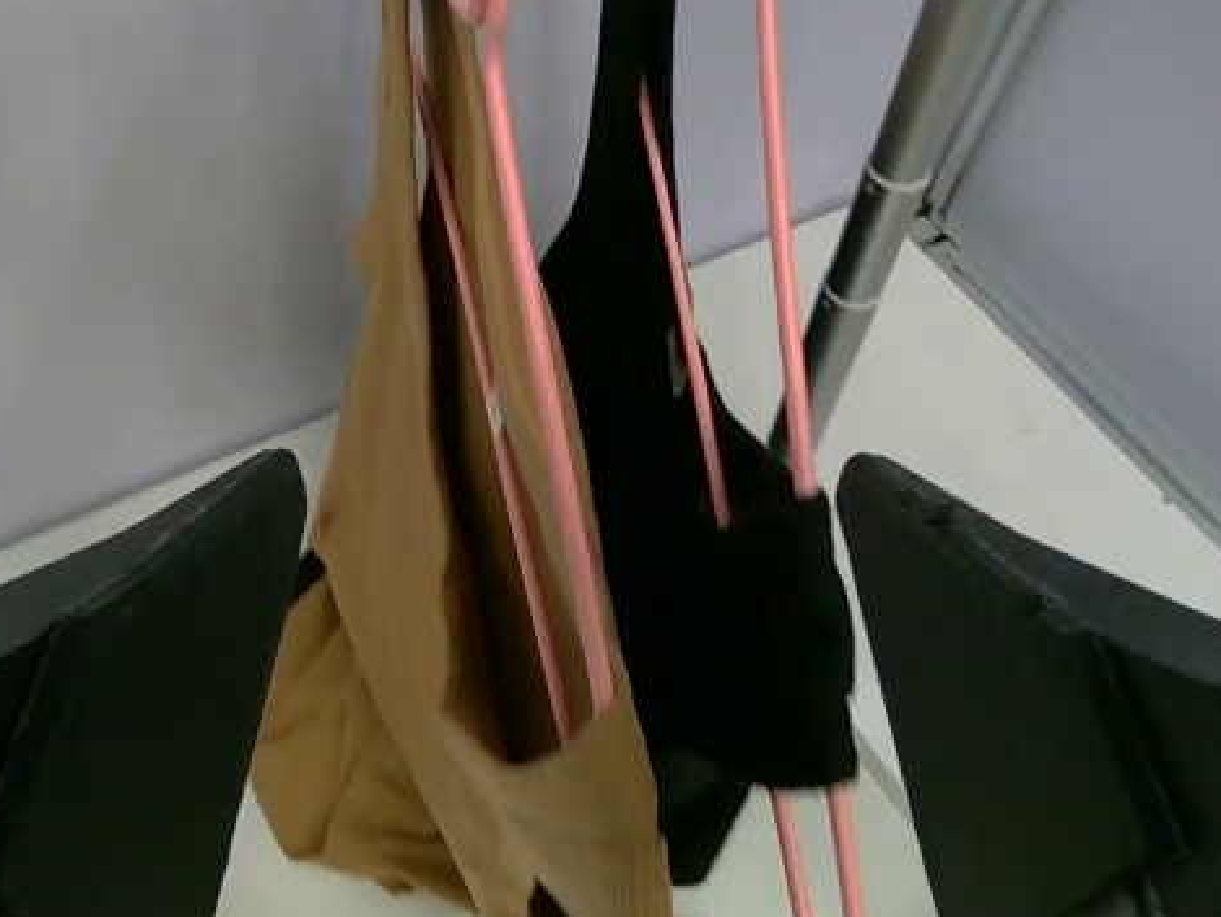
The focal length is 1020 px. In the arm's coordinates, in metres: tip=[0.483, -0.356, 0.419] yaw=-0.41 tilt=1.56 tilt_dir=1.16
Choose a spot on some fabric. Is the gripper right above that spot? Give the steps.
Fabric: pixel (414, 767)
Spot straight below the gripper: (509, 855)
Gap right in the image ≈ -0.039 m
Gap up in the image ≈ 0.060 m
Image right, in the arm's axes = (cos(yaw), sin(yaw)) = (cos(-0.41), sin(-0.41)) = (0.917, -0.399)
Image up, in the arm's axes = (-sin(yaw), cos(yaw)) = (0.399, 0.917)
Move = gap right × image right + gap up × image up = -0.039 × (0.917, -0.399) + 0.060 × (0.399, 0.917) = (-0.012, 0.071) m
Target = tip + move = (0.483, -0.356) + (-0.012, 0.071) = (0.471, -0.285) m
Distance to move = √((-0.012)² + 0.071²) = 0.072 m
Lined up (within 0.02 m)? 0.072 ≥ 0.02, so no
